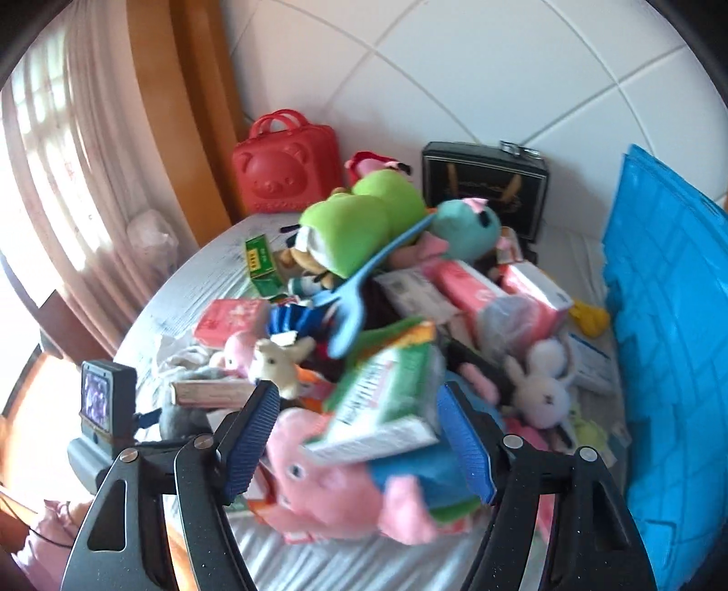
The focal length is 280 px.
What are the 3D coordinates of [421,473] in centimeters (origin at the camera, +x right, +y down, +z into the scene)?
(3.8, 9.9, 14.7)

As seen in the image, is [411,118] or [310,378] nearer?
[310,378]

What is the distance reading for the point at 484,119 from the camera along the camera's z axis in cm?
49.4

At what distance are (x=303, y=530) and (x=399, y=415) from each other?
12.3 centimetres

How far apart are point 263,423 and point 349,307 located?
18.6 centimetres

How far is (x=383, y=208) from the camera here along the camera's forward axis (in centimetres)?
39.3

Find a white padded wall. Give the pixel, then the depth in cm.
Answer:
(455, 82), 45.4 cm

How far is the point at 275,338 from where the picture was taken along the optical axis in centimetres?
26.6

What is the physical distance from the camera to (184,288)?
58.8 centimetres

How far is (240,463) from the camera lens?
76 millimetres

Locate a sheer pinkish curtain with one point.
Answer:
(68,159)

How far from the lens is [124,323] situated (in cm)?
117.1

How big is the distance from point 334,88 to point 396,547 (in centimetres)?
91.0

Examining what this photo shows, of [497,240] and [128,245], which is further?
[128,245]

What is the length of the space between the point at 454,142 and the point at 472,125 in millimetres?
68

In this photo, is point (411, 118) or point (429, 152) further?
point (411, 118)

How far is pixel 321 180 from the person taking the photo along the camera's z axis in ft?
2.10

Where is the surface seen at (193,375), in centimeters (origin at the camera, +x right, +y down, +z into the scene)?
(-19.7, 7.8, 28.6)

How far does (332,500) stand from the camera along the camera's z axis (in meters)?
0.16
